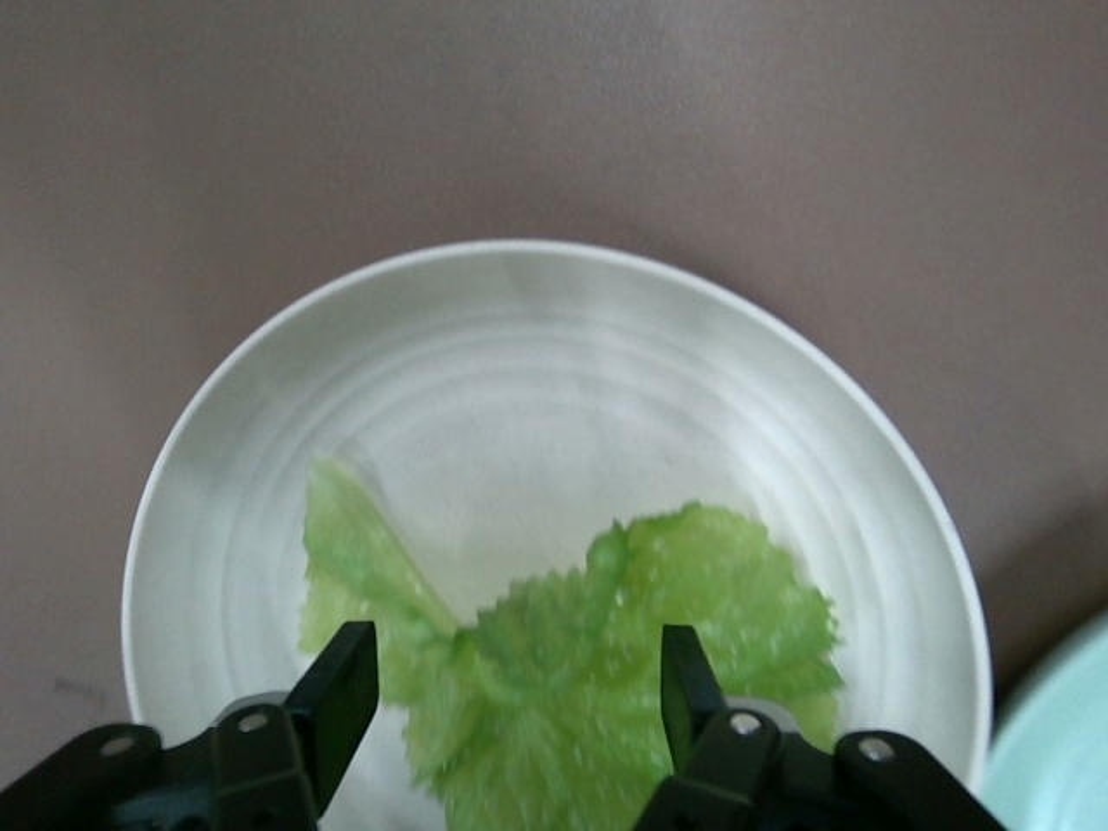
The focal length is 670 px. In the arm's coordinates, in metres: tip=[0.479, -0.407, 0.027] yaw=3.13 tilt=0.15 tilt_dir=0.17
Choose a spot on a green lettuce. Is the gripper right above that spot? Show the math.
Green lettuce: at (589, 677)
Going straight down, the gripper lands at: (528, 650)
Gap right in the image ≈ 0.016 m
Gap up in the image ≈ -0.007 m
Image right, in the arm's axes = (cos(yaw), sin(yaw)) = (cos(3.13), sin(3.13)) = (-1.000, 0.012)
Image up, in the arm's axes = (-sin(yaw), cos(yaw)) = (-0.012, -1.000)
Move = gap right × image right + gap up × image up = 0.016 × (-1.000, 0.012) + (-0.007) × (-0.012, -1.000) = (-0.016, 0.007) m
Goal = tip + move = (0.479, -0.407) + (-0.016, 0.007) = (0.463, -0.400) m
Distance to move = √((-0.016)² + 0.007²) = 0.017 m
Lined up (within 0.02 m)? 0.017 < 0.02, so yes
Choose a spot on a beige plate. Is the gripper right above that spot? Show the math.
Beige plate: at (521, 347)
Going straight down, the gripper lands at: (528, 650)
Gap right in the image ≈ -0.001 m
Gap up in the image ≈ 0.080 m
Image right, in the arm's axes = (cos(yaw), sin(yaw)) = (cos(3.13), sin(3.13)) = (-1.000, 0.012)
Image up, in the arm's axes = (-sin(yaw), cos(yaw)) = (-0.012, -1.000)
Move = gap right × image right + gap up × image up = -0.001 × (-1.000, 0.012) + 0.080 × (-0.012, -1.000) = (0.000, -0.080) m
Goal = tip + move = (0.479, -0.407) + (0.000, -0.080) = (0.479, -0.487) m
Distance to move = √(0.000² + (-0.080)²) = 0.080 m
Lined up (within 0.02 m)? 0.080 ≥ 0.02, so no
